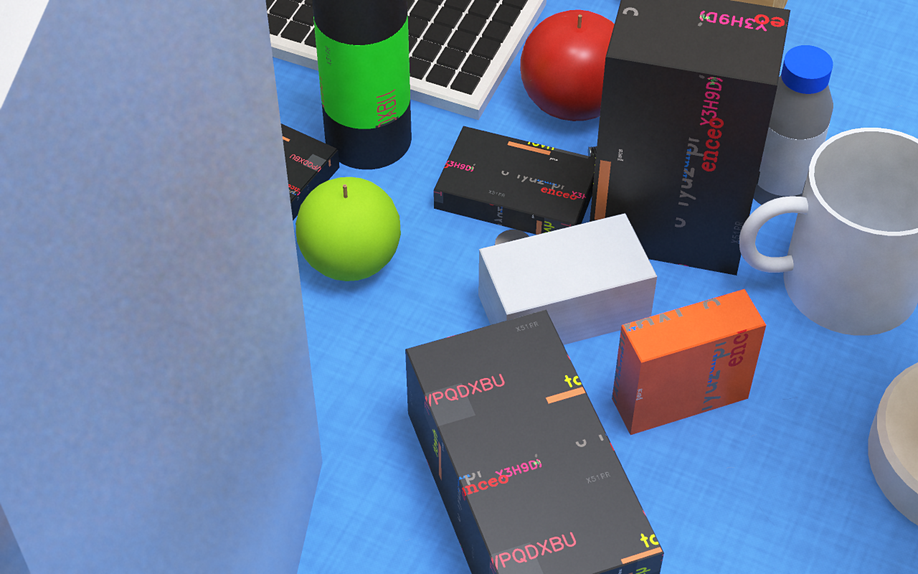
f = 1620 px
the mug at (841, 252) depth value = 96.3 centimetres
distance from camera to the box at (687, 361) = 92.6 centimetres
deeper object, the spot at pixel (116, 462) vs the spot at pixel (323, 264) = The spot at pixel (323, 264)
